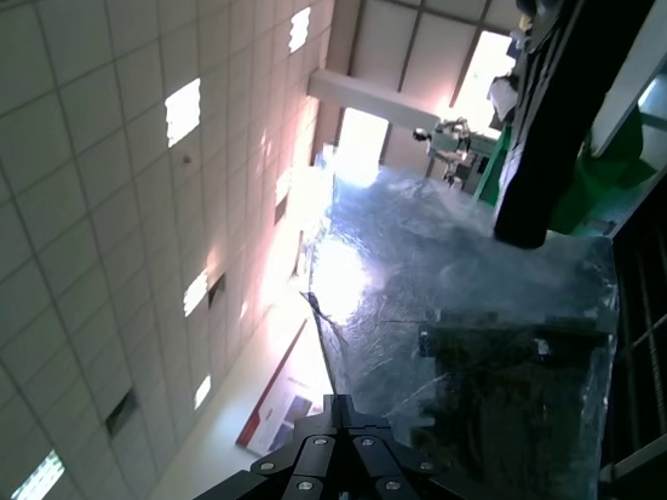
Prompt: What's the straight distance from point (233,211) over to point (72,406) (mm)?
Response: 3027mm

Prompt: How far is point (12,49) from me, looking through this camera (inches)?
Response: 109.1in

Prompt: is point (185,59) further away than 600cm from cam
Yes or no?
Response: no

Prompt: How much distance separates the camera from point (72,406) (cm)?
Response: 461.4cm

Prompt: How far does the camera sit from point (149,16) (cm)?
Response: 372.8cm

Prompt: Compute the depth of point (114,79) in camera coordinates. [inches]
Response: 142.8in

